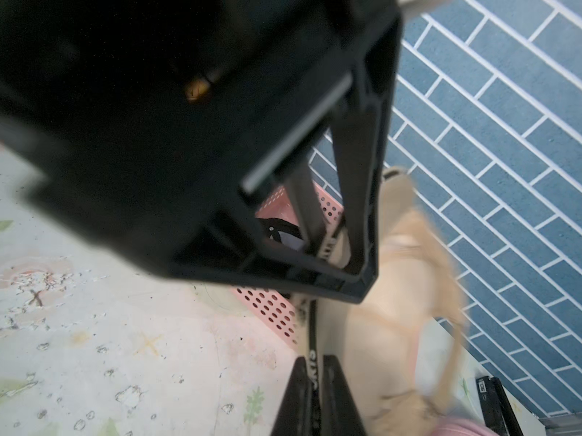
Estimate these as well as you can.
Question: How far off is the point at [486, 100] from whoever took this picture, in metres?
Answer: 0.372 metres.

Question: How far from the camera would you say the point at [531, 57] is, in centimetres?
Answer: Around 32.8 centimetres.

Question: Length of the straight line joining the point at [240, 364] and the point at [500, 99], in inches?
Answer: Roughly 20.8 inches.

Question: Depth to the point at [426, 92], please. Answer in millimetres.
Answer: It's roughly 415 millimetres from the lens.

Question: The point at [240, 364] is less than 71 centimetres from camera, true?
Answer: Yep

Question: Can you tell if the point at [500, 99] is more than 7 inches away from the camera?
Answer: Yep

